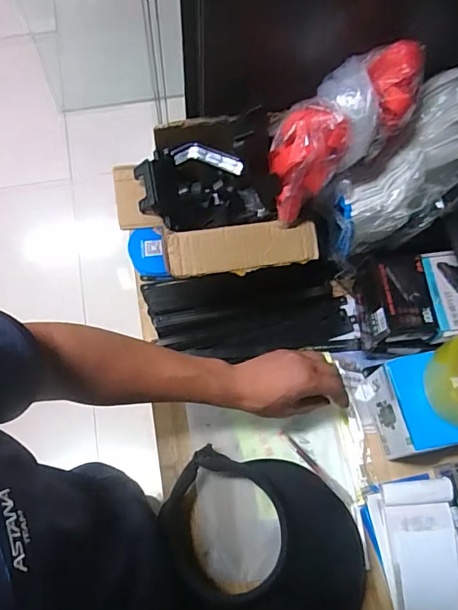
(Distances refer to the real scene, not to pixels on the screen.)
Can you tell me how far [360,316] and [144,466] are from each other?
0.870 metres

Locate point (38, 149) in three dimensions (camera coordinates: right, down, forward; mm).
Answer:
(-753, -584, 1888)

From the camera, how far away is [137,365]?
483 mm

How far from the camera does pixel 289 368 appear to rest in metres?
0.536

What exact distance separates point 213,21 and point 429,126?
0.273 meters

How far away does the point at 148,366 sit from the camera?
1.602ft

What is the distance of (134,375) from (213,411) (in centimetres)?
17.8

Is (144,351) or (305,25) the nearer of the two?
(144,351)

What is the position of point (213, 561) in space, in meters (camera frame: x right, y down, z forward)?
(-0.018, 0.336, 0.541)

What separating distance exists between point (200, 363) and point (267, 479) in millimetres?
189

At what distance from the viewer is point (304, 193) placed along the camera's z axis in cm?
57.5

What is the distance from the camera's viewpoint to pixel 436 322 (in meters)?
0.625

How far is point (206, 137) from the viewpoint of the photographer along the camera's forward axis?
0.610 meters

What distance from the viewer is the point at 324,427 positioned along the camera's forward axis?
0.617 m

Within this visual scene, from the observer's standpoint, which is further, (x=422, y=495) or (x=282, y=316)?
(x=282, y=316)

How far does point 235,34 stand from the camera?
60.5 centimetres

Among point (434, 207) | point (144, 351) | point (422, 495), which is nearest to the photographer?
point (144, 351)

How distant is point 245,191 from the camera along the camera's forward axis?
61.1cm

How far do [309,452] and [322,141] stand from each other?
14.93 inches

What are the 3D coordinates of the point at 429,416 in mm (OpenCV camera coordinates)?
(242, 140, 553)

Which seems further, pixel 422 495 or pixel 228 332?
pixel 228 332

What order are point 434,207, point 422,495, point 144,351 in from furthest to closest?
point 434,207
point 422,495
point 144,351

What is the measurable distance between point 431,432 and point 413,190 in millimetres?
282
